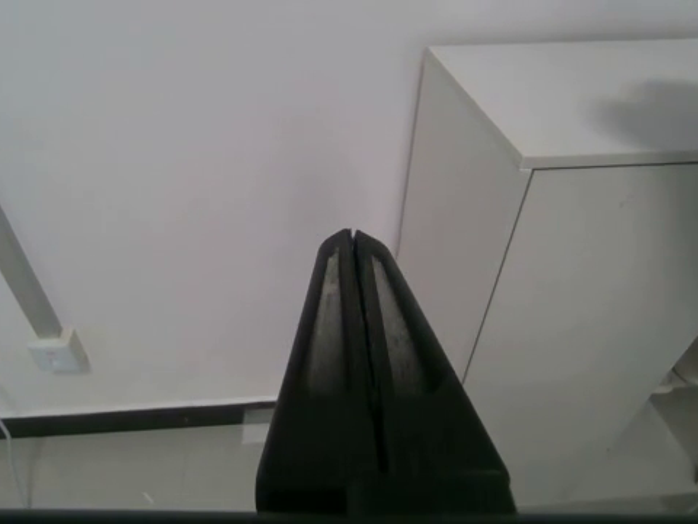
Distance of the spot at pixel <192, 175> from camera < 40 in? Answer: Yes
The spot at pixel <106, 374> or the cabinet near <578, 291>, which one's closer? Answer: cabinet near <578, 291>
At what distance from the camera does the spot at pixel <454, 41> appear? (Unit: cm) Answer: 52.8
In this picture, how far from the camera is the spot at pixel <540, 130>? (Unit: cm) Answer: 35.3
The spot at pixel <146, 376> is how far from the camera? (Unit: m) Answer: 0.821
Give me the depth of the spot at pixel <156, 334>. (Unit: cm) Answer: 75.6
